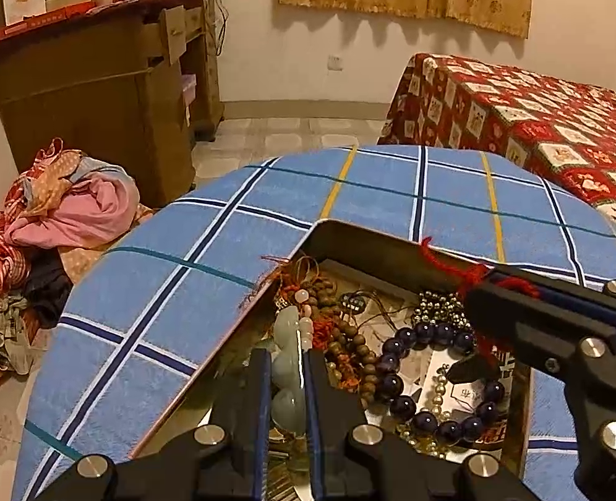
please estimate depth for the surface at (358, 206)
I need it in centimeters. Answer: Looks like 33.7 centimeters.
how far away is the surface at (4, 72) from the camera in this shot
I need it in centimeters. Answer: I'd say 81.2 centimeters.
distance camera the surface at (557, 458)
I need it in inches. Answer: I'd say 6.3 inches.
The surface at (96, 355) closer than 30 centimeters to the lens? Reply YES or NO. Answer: YES.
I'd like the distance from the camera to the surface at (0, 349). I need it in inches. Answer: Depth: 28.2 inches.
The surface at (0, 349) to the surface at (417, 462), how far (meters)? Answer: Roughly 1.058 meters in a straight line.
